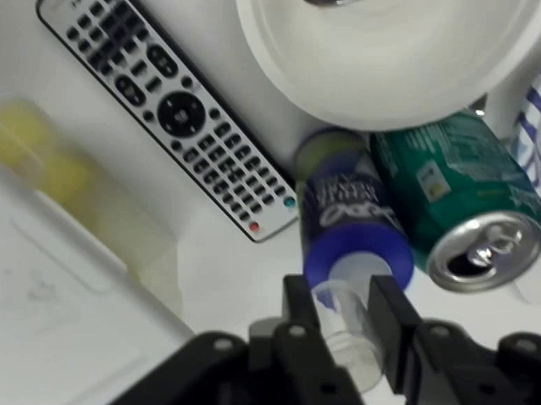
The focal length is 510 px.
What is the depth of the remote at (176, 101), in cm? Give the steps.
True span ≈ 4.8 cm
Edge pixels: (146, 130), (202, 77)
Span in the image = √((202 - 146)² + (130 - 77)²) = 77 px
Depth = focal length × true span / span in the image = 510 × 4.8 / 77 = 31.8 cm
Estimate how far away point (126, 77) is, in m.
0.302
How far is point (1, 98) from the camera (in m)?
0.333
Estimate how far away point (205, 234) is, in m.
0.380
